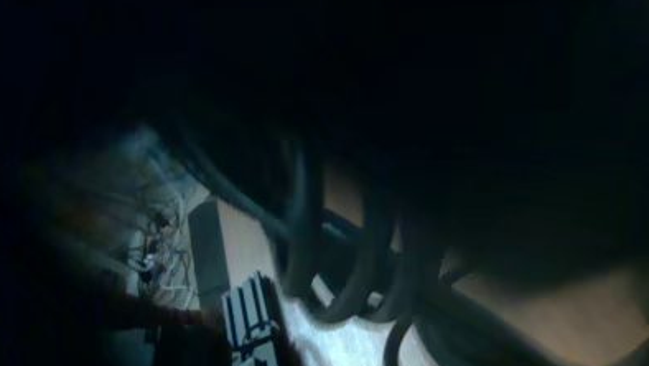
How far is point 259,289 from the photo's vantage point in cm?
66.0

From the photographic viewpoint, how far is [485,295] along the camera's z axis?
479 millimetres

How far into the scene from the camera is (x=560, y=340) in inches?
16.05

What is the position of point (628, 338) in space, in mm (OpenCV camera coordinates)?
(232, 119, 375)

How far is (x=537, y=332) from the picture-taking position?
16.72 inches

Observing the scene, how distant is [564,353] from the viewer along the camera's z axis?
39.9cm

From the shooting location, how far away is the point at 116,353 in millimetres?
421

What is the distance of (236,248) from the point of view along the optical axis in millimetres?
778

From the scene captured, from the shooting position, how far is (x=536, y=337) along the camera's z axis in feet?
1.388

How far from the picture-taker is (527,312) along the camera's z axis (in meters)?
0.441

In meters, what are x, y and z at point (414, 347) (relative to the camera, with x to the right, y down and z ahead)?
(0.086, 0.156, 0.494)
